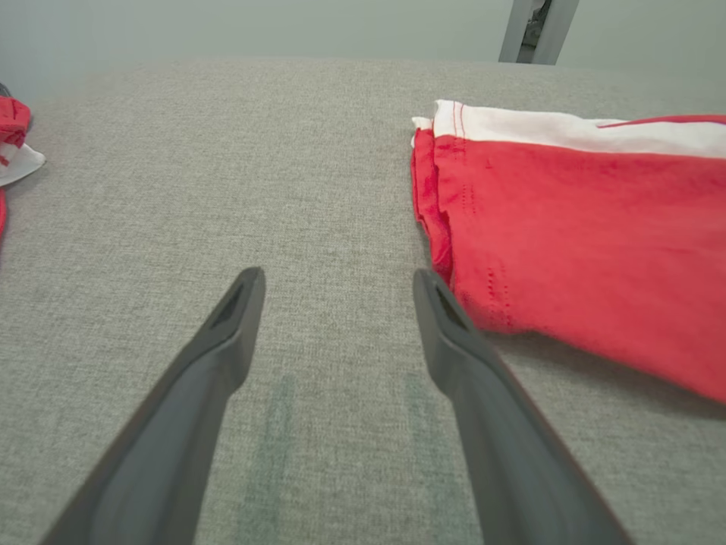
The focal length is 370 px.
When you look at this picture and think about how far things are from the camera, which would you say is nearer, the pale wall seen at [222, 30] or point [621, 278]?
point [621, 278]
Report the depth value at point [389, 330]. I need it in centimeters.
15.0
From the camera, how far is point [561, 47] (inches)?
24.6
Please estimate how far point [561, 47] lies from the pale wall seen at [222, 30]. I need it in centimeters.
57.3
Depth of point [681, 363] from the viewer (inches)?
5.3
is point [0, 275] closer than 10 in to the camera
yes
